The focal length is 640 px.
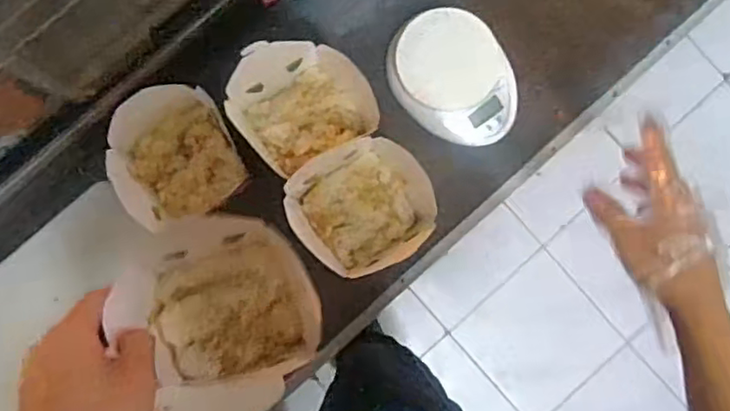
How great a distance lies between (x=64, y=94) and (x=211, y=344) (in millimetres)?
268

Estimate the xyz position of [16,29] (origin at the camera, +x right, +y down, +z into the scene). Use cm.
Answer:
(-29.6, -15.0, 54.2)

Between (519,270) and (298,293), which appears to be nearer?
(298,293)

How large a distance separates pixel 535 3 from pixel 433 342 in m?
0.90

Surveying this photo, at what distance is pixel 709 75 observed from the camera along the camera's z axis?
5.144 feet

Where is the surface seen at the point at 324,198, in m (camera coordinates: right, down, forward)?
(-0.041, -0.007, 0.653)

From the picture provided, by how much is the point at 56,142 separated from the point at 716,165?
1.68 metres

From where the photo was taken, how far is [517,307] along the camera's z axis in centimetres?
146.0

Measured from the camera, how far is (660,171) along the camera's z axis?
539mm

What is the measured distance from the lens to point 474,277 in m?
1.47

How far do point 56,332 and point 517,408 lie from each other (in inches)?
49.94

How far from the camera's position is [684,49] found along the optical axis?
1576 mm

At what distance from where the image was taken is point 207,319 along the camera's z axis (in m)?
0.50

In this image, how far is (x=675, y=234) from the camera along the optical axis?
0.51 m

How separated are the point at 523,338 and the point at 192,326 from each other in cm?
110.6

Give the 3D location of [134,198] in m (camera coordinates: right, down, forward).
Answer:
(-0.221, -0.007, 0.612)

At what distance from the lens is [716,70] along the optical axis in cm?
154.8

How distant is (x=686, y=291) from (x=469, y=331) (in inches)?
39.35

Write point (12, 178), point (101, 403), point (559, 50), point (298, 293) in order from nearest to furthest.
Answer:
point (101, 403), point (298, 293), point (12, 178), point (559, 50)

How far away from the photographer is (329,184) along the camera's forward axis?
0.65 meters

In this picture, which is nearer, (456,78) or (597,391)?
(456,78)

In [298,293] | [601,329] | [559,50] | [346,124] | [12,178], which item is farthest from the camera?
[601,329]

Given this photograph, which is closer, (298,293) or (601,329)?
(298,293)
